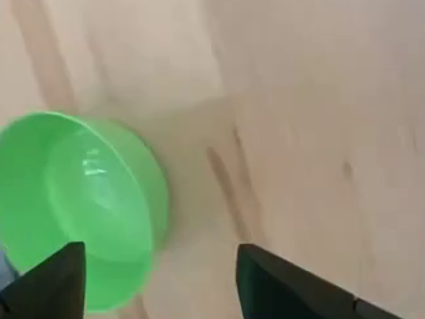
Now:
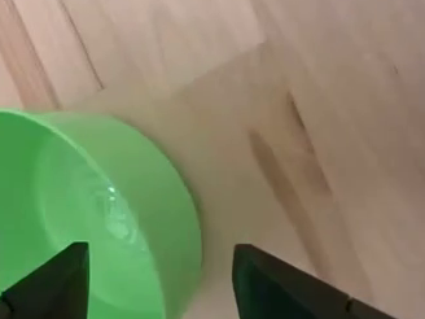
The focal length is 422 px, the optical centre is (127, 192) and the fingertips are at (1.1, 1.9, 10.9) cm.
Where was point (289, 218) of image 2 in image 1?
[229, 208]
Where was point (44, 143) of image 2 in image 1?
[69, 135]
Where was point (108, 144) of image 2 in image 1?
[122, 142]
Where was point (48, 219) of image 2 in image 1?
[54, 197]
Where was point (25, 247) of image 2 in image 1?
[36, 216]
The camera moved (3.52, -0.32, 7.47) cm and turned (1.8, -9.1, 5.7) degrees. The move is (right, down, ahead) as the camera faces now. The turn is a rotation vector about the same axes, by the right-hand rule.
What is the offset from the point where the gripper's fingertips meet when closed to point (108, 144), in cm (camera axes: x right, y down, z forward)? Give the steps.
Same point in image 1: (122, 142)
Lens distortion: small
Without the rotation = (122, 142) rotated by (-1.8, 9.1, -5.7) degrees = (185, 152)
Shift in x = 185 − 108 = 77 px
Pixels from centre = 185 − 127 = 58 px
Depth = (focal length × move right − pixels from centre × move ahead) ÷ shift = (422 × 3.52 − 58 × 7.47) ÷ 77 = (1485.44 − 433.26) ÷ 77 = 1052.18 ÷ 77 = 13.7 cm
Right of the camera = (x − centre x) × depth ÷ focal length = (108 − 127) × 13.7 ÷ 422 = -0.6 cm
Down from the camera = (y − centre y) × depth ÷ focal length = (144 − 192) × 13.7 ÷ 422 = -1.6 cm
From the fingertips = (right, down, depth) − fingertips = (-0.6, -1.6, 13.7) − (1.1, 1.9, 10.9) = (-1.7, -3.5, 2.8) cm
Between the fingers? no
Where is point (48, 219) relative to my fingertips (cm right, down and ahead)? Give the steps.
Same point in image 1: (54, 197)
Lens distortion: small
Without the rotation = (54, 197) rotated by (-1.8, 9.1, -5.7) degrees = (123, 214)
Shift in x = 123 − 48 = 75 px
Pixels from centre = 123 − 127 = -4 px
Depth = (focal length × move right − pixels from centre × move ahead) ÷ shift = (422 × 3.52 − (-4) × 7.47) ÷ 75 = (1485.44 − (-29.88)) ÷ 75 = 1515.32 ÷ 75 = 20.2 cm
Right of the camera = (x − centre x) × depth ÷ focal length = (48 − 127) × 20.2 ÷ 422 = -3.8 cm
Down from the camera = (y − centre y) × depth ÷ focal length = (219 − 192) × 20.2 ÷ 422 = 1.3 cm
From the fingertips = (right, down, depth) − fingertips = (-3.8, 1.3, 20.2) − (1.1, 1.9, 10.9) = (-4.9, -0.6, 9.3) cm
Between the fingers? no
